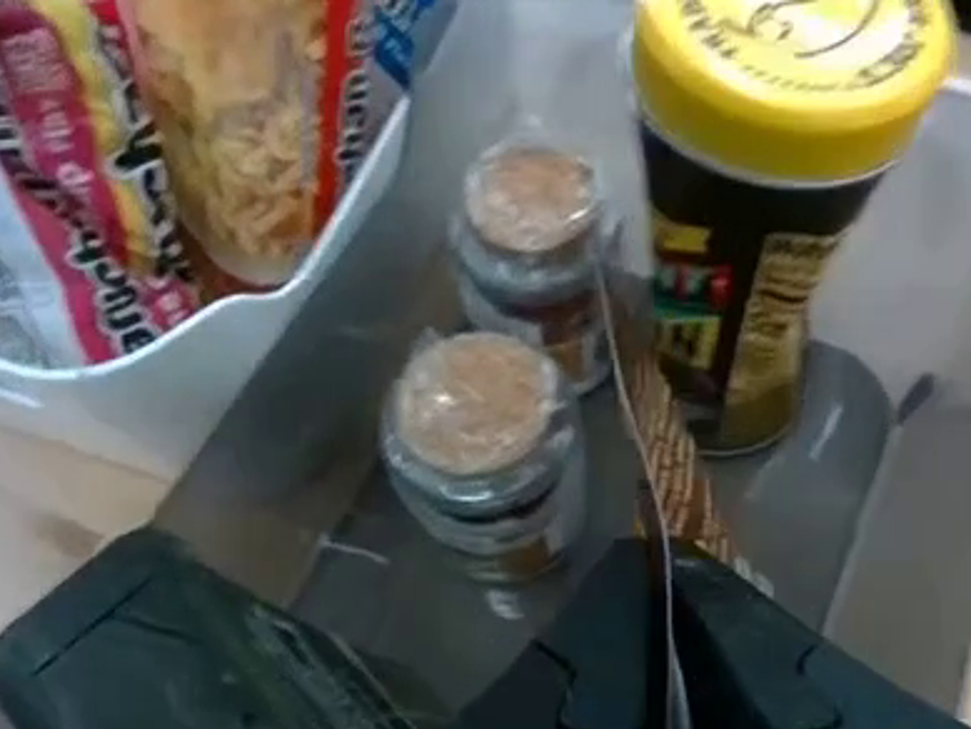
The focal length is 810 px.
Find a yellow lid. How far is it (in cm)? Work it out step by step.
Location: (785, 86)
Endpoints: (637, 89), (934, 89)
Span in pixels = 934 − 637 = 297 px
Real span ≈ 4.2 cm
Depth = focal length × real span / span in pixels = 810 × 4.2 / 297 = 11.5 cm
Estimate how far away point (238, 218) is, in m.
0.188
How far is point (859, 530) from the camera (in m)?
0.205
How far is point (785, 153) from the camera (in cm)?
11.5
